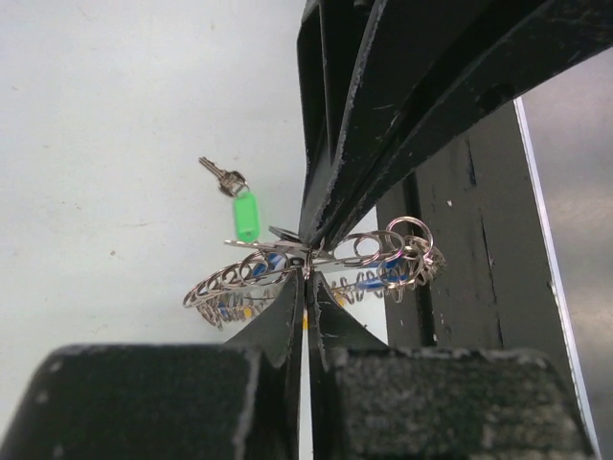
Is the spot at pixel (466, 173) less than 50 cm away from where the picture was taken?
Yes

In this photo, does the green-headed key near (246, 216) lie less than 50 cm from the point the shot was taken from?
Yes

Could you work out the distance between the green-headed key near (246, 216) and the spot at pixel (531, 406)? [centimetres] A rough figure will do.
33 cm

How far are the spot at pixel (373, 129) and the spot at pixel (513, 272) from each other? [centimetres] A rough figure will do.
31 cm

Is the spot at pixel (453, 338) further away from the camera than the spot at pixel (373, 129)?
Yes

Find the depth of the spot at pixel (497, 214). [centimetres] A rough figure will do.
37 cm

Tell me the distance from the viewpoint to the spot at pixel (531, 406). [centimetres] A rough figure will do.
3 cm

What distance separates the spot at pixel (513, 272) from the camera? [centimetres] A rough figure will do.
35 cm

